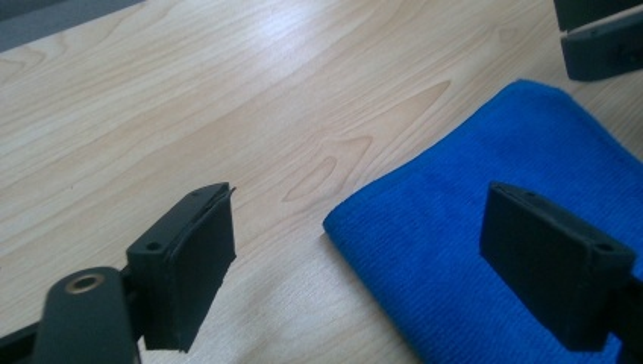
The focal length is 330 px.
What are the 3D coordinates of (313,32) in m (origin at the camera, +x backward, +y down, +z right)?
(-0.226, -0.103, -0.005)

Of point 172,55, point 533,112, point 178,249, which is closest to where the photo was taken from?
point 178,249

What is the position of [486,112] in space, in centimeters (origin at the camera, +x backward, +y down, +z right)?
(-17.9, -3.7, 9.1)

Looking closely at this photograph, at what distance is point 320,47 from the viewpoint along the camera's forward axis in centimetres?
21.9

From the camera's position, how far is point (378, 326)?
0.14m

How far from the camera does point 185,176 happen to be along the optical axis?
16.6 cm

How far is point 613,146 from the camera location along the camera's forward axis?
17.1 centimetres

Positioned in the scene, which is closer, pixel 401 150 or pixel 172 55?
pixel 401 150

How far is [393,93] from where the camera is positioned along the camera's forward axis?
0.662 feet

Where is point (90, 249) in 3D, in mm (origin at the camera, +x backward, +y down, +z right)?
(-145, 31, -103)

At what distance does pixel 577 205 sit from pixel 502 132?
0.05m

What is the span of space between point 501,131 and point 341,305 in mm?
125

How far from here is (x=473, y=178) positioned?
0.17m

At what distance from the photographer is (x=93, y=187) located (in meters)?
0.16

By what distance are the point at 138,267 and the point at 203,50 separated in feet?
0.60

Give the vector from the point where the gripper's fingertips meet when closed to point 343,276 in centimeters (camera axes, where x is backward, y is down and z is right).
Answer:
(-3.3, 3.6, 0.0)

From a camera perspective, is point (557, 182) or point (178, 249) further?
point (557, 182)

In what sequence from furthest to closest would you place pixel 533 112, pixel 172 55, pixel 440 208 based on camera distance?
pixel 172 55 → pixel 533 112 → pixel 440 208

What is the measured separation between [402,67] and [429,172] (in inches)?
3.42

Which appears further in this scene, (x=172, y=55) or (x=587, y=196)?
(x=172, y=55)

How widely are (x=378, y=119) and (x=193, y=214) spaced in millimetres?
138

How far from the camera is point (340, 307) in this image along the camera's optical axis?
0.457 feet

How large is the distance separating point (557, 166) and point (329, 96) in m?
0.13

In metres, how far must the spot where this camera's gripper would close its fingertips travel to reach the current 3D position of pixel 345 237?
0.03

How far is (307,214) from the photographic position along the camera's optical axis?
15.9 cm

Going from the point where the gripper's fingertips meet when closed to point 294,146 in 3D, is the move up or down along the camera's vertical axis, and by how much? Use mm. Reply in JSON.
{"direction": "up", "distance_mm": 26}

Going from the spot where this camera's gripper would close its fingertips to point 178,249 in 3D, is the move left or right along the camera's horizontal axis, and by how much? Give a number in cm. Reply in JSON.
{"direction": "left", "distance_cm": 3.9}
